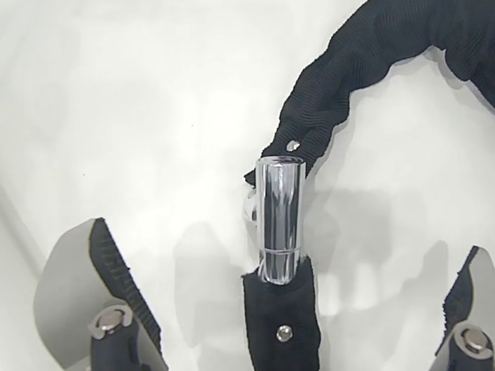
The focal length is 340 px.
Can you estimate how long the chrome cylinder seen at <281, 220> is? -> approximately 5 centimetres
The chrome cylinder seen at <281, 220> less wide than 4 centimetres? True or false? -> true
